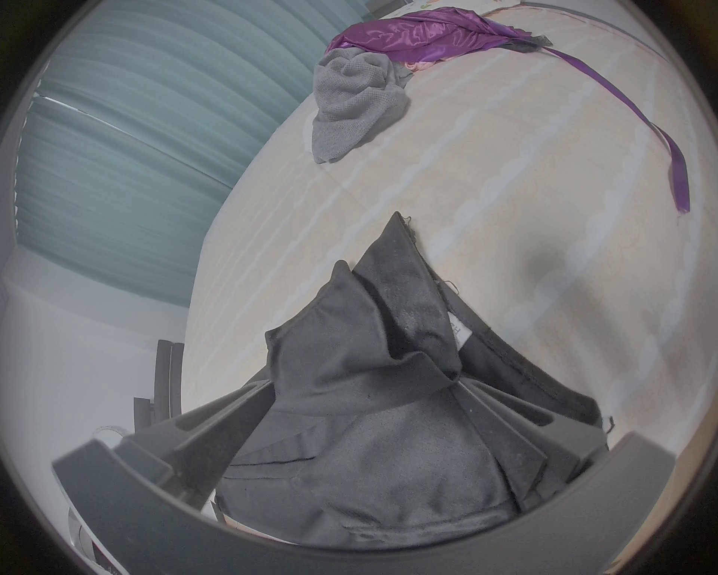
Can you tell me whether point (x=312, y=173) or point (x=209, y=331) is closer to the camera? point (x=312, y=173)
Point (x=459, y=386) vs point (x=419, y=347), which is nearer the lens? point (x=459, y=386)
From where this photo was taken, how far away is point (x=487, y=256)? 11.4 centimetres
please estimate depth for point (x=452, y=203) 13.9 centimetres
Tell me how far into the scene point (x=441, y=203) sits, measured from the camera. 14.5 centimetres
